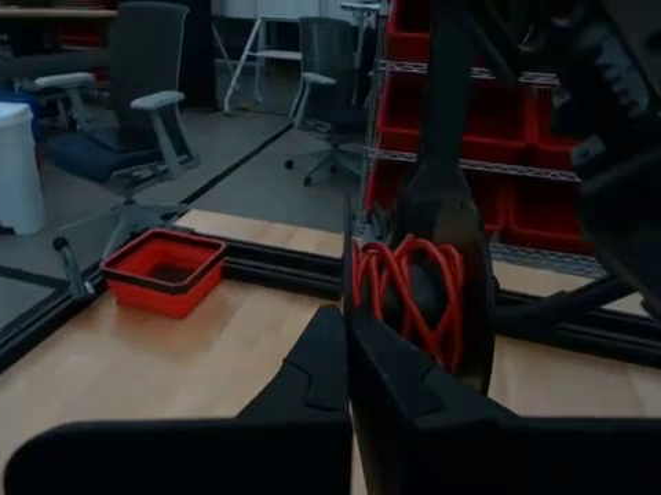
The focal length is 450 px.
Next: the spot at [103, 341] or the spot at [90, 116], which is closer to the camera? Answer: It's the spot at [103, 341].
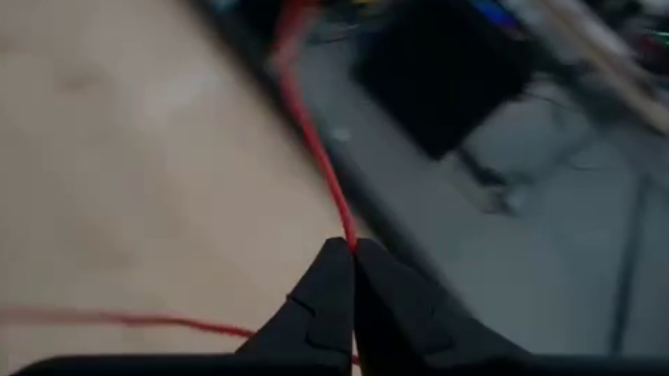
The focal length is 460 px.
Next: the spot at [164, 324] or the spot at [533, 202], which is closer to the camera? Answer: It's the spot at [164, 324].
